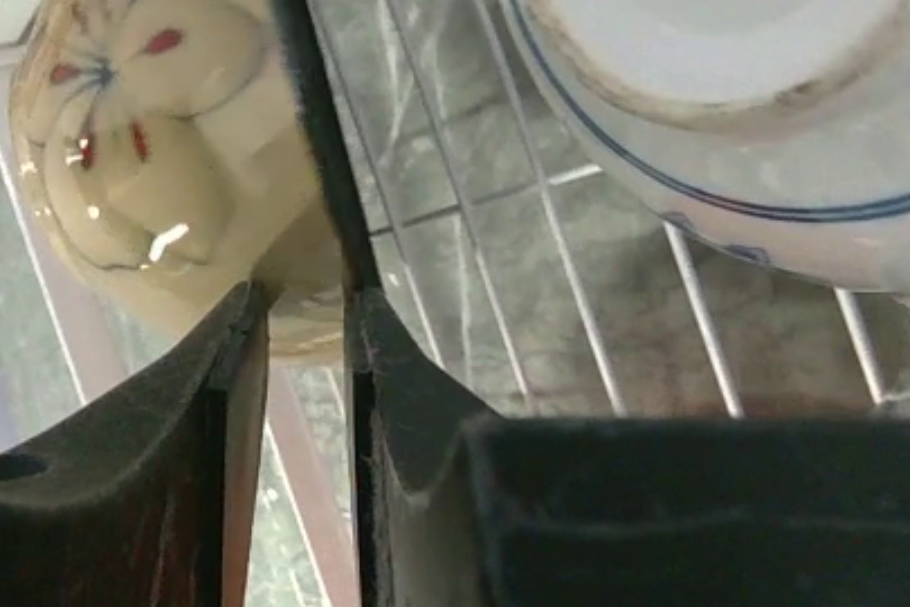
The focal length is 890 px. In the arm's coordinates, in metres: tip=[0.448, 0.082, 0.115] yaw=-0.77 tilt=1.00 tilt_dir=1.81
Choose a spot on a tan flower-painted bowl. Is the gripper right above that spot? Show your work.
Tan flower-painted bowl: at (167, 167)
Going straight down, the gripper lands at: (682, 161)
Offset right in the image ≈ -0.010 m
Offset up in the image ≈ 0.026 m
Image right, in the arm's axes = (cos(yaw), sin(yaw)) = (cos(-0.77), sin(-0.77)) = (0.718, -0.696)
Image up, in the arm's axes = (-sin(yaw), cos(yaw)) = (0.696, 0.718)
Move = offset right × image right + offset up × image up = -0.010 × (0.718, -0.696) + 0.026 × (0.696, 0.718) = (0.011, 0.026) m
Goal = tip + move = (0.448, 0.082) + (0.011, 0.026) = (0.459, 0.108) m
Length of the move = √(0.011² + 0.026²) = 0.028 m
Lined up (within 0.02 m)? 0.028 ≥ 0.02, so no
